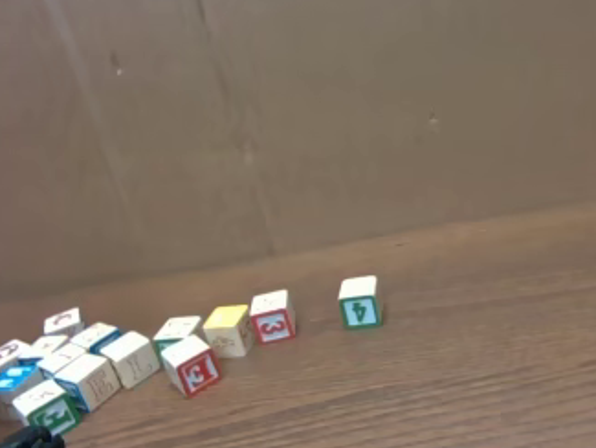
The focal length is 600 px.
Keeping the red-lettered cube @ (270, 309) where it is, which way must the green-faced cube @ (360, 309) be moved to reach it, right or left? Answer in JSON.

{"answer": "left"}

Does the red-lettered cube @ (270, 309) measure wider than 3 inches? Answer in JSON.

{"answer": false}

